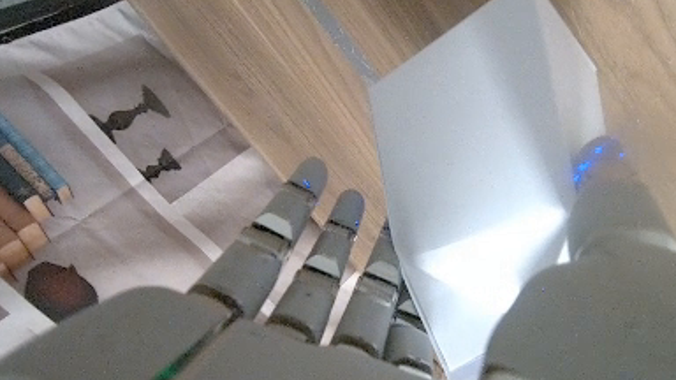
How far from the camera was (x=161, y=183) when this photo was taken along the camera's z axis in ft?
1.786

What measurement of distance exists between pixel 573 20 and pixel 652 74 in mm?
57

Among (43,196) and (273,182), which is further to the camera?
(273,182)

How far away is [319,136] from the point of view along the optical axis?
473mm

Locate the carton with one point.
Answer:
(486, 220)

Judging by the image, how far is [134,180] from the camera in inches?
21.04

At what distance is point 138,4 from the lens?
1.872 feet

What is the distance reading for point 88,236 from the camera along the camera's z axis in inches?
19.47

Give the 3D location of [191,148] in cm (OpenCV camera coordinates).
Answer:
(-18.8, -4.6, 57.4)

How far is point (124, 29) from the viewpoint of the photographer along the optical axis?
612 mm

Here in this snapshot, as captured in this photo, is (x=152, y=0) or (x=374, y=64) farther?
(x=152, y=0)

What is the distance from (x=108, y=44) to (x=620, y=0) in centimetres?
58.6

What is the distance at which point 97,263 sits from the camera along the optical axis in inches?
19.22

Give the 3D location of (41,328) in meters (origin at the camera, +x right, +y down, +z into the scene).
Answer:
(-0.303, 0.136, 0.449)

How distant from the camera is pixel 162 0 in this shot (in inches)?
20.92

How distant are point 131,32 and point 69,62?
0.289ft

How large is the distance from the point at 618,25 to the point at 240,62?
15.17 inches
